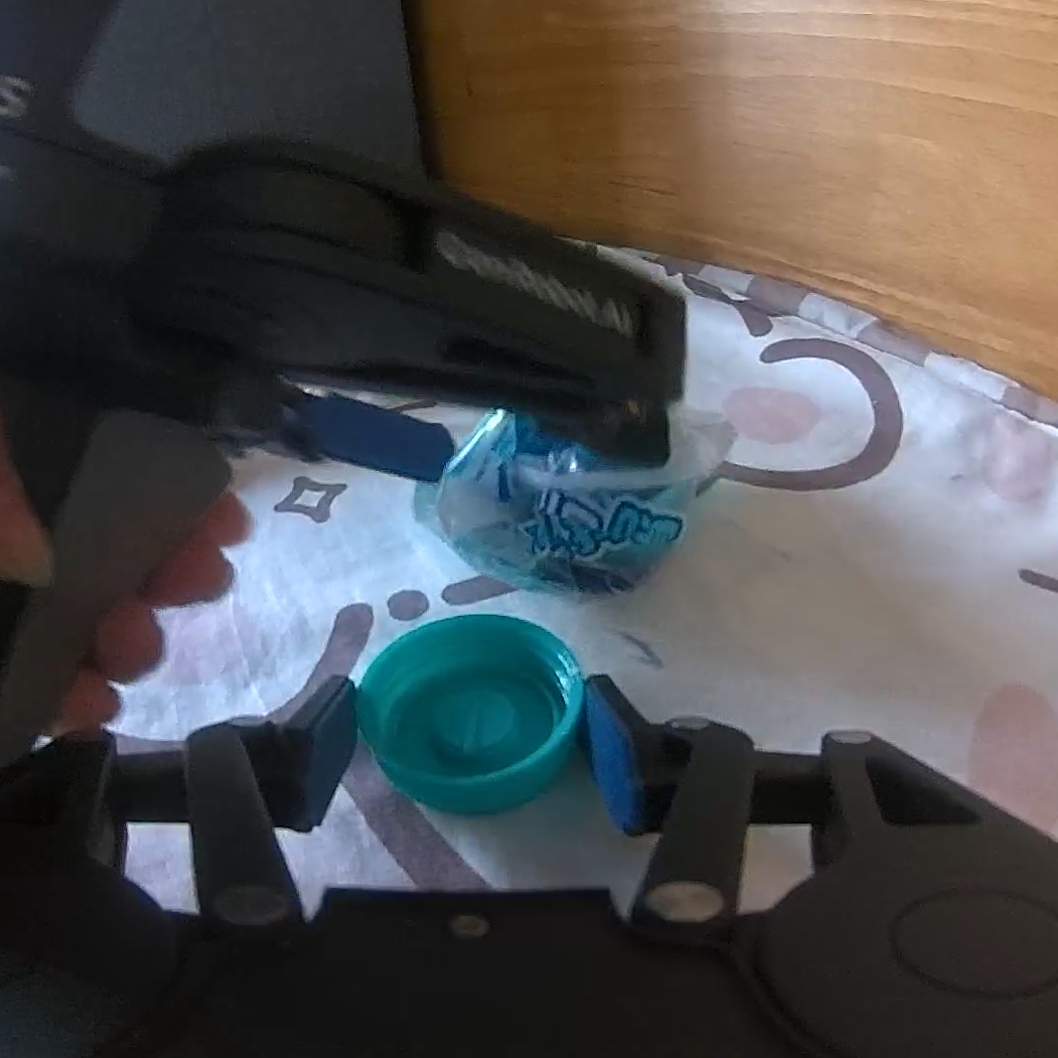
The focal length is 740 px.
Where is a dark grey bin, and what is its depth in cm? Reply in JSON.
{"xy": [260, 29], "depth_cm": 50.9}
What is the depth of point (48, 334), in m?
0.083
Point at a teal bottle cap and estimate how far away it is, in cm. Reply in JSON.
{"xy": [471, 714], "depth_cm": 14.0}
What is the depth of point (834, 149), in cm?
28.4
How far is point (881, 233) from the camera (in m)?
0.280
